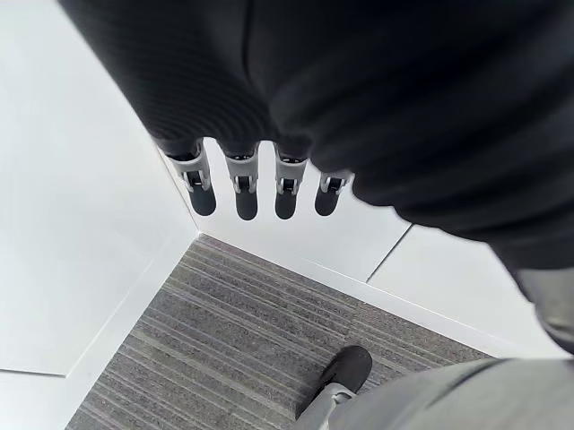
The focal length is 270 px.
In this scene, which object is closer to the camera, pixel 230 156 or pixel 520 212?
pixel 520 212

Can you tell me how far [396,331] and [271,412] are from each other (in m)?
0.306

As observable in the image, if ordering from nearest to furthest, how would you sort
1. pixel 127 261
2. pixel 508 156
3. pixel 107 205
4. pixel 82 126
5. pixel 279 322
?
pixel 508 156
pixel 82 126
pixel 107 205
pixel 127 261
pixel 279 322

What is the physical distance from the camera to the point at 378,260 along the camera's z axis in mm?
434

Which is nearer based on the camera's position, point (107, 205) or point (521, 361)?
point (521, 361)

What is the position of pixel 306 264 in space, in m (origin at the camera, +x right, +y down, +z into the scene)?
(0.023, 0.089, 0.579)

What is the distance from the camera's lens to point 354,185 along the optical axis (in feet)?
0.284

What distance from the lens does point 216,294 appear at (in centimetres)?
60.0

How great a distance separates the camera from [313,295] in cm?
61.8

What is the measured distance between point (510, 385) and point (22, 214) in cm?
39.9

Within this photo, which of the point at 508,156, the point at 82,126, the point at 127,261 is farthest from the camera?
the point at 127,261

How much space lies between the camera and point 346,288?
0.601m

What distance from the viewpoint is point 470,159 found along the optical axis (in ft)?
0.219

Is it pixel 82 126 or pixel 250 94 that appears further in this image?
pixel 82 126

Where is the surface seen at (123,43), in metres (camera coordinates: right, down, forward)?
(-0.036, -0.037, 0.056)

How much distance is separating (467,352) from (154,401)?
644mm

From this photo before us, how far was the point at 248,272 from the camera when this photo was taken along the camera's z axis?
2.061ft

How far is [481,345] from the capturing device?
1.842 ft

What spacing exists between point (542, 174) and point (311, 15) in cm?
6.5

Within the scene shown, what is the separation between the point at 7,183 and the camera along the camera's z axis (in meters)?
0.241

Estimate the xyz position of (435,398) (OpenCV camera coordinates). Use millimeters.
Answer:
(77, 97, 150)

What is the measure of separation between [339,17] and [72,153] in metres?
0.343

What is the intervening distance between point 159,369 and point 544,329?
0.606 m
